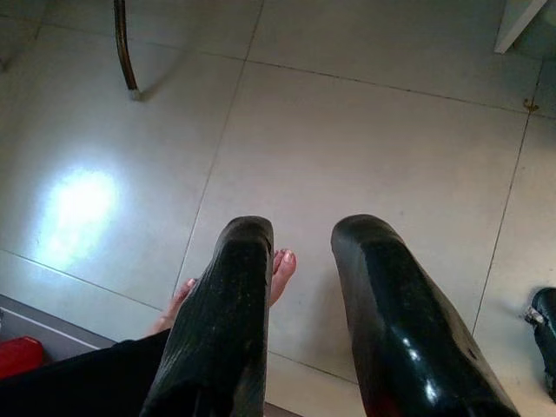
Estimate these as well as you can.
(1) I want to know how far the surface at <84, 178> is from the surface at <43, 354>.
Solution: 40.4 centimetres
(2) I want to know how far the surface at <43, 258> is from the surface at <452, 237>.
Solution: 87.7 centimetres
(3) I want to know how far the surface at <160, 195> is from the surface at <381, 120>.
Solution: 48.5 centimetres
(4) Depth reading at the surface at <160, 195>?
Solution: 75.8 centimetres
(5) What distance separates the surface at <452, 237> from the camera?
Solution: 63.4 centimetres
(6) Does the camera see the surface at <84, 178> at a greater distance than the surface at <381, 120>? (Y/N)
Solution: Y
